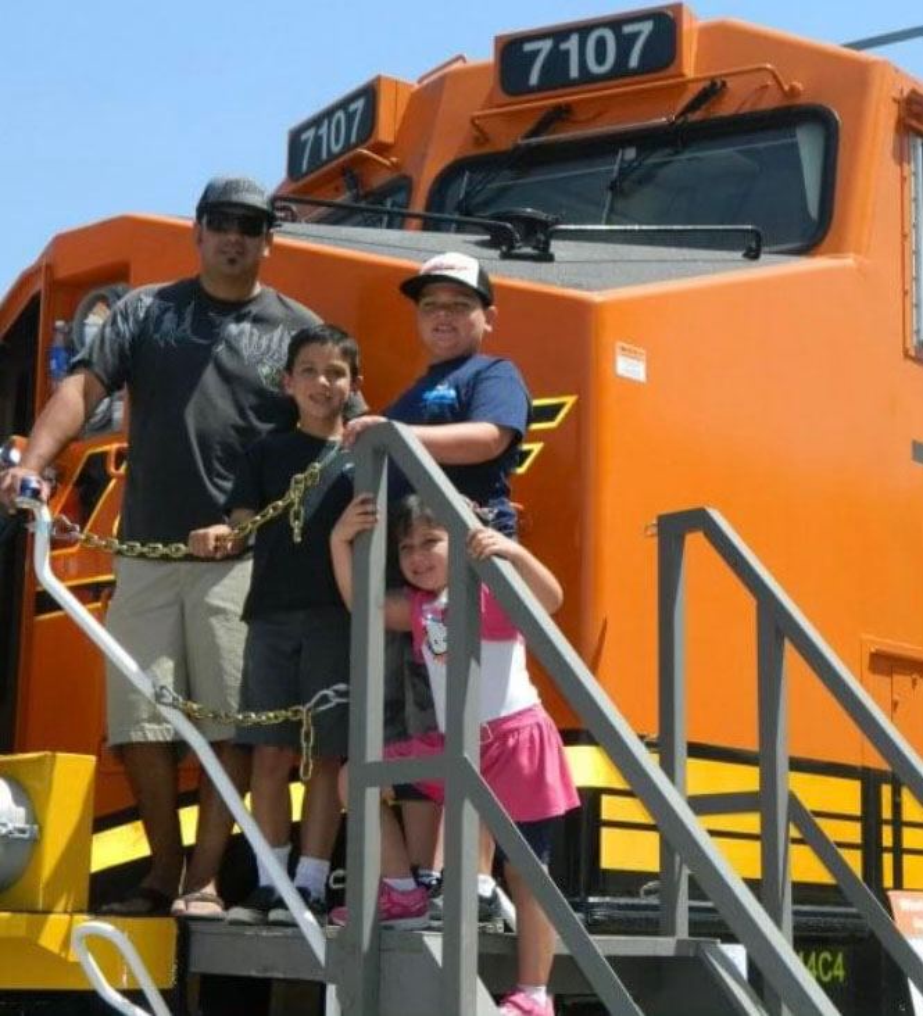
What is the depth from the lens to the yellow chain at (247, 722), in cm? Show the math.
Edge pixels: (155, 696), (320, 712)
Physical span across the view ≈ 32.3 cm
Span in pixels = √((320 − 155)² + (712 − 696)²) = 166 px
Focal length ≈ 2030 px
Depth = focal length × physical span ÷ span in pixels = 2030 × 32.3 ÷ 166 = 395.0 cm
